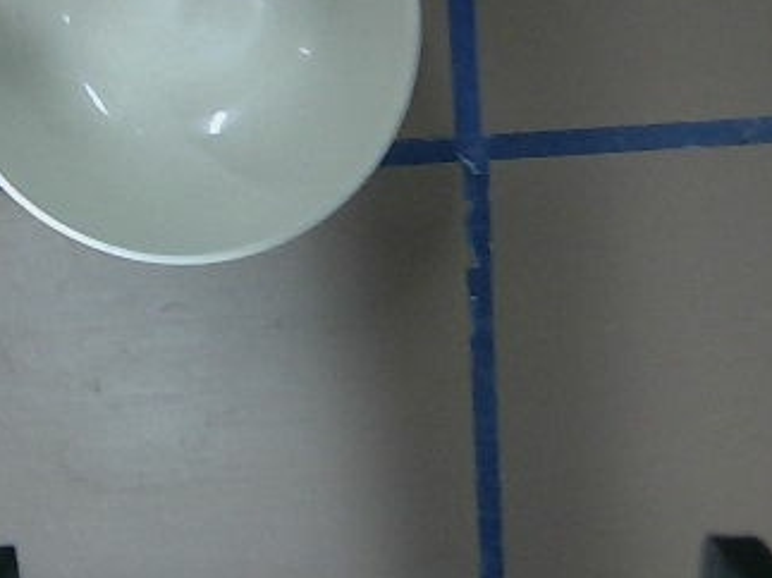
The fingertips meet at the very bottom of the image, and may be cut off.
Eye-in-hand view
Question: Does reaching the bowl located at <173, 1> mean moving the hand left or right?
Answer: The answer is left.

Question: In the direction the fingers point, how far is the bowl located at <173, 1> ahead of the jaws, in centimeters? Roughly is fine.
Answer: 26 centimeters.

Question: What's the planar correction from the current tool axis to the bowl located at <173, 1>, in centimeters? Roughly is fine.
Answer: It's 5 centimeters left and 9 centimeters up in the gripper's frame.

